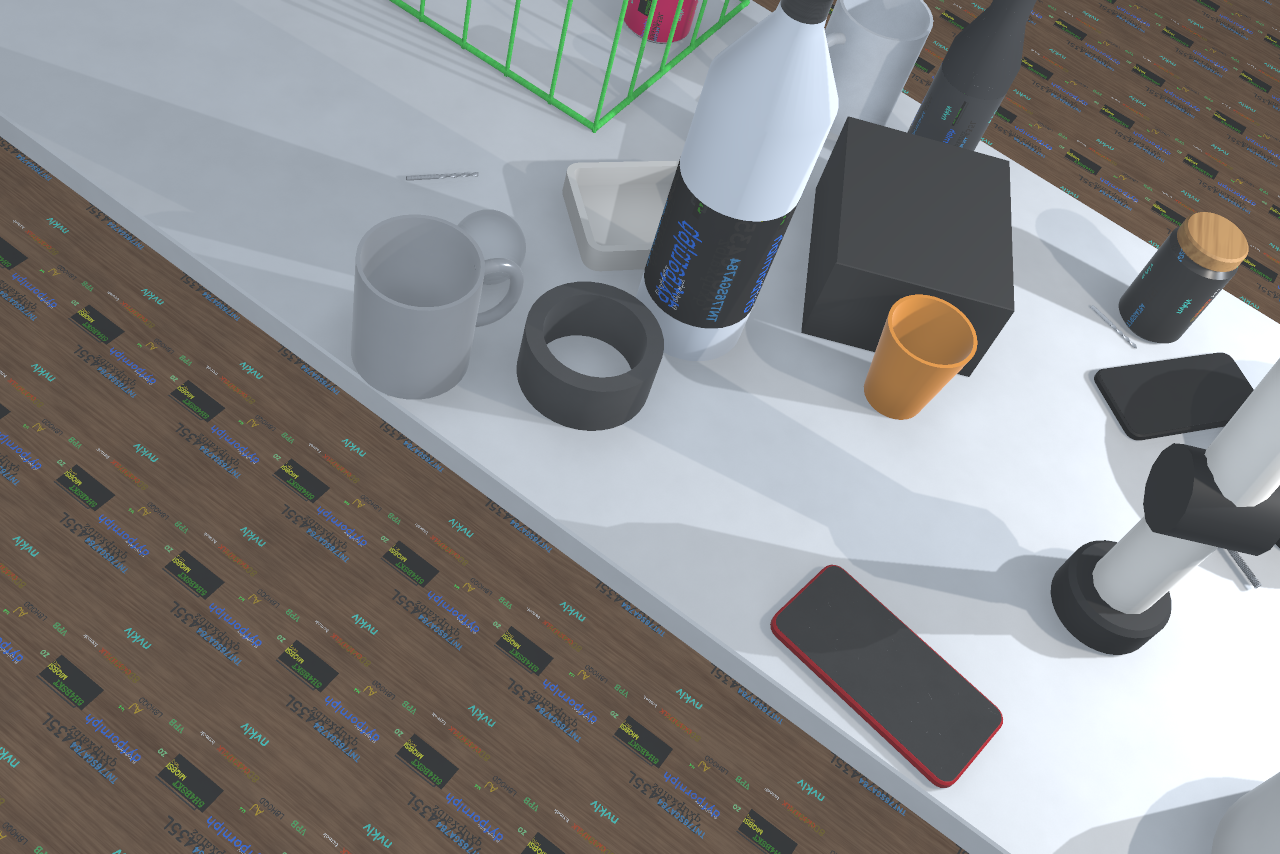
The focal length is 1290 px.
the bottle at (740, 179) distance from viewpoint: 84.5 centimetres
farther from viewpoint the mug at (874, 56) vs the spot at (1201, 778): the mug at (874, 56)
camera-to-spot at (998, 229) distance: 103.1 centimetres
